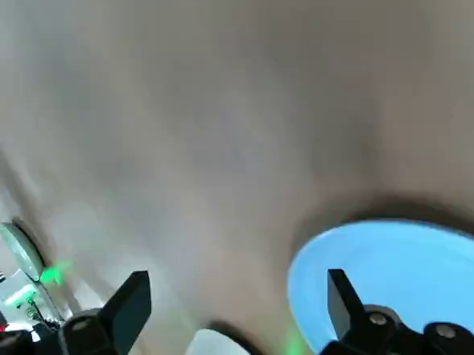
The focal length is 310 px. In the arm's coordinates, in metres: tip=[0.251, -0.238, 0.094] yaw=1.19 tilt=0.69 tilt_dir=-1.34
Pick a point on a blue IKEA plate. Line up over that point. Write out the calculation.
Blue IKEA plate: at (430, 272)
Where the gripper would land: (321, 185)
Error right in the picture ~ 0.080 m
Error up in the picture ~ -0.037 m
Picture right, in the arm's axes = (cos(yaw), sin(yaw)) = (cos(1.19), sin(1.19)) = (0.372, 0.928)
Picture up, in the arm's axes = (-sin(yaw), cos(yaw)) = (-0.928, 0.372)
Move = error right * picture right + error up * picture up = 0.080 * (0.372, 0.928) + (-0.037) * (-0.928, 0.372) = (0.064, 0.060) m
Goal = tip + move = (0.251, -0.238) + (0.064, 0.060) = (0.315, -0.178) m
Distance to move = sqrt(0.064**2 + 0.060**2) = 0.088 m
Already lined up (within 0.02 m)? 0.088 >= 0.02, so no
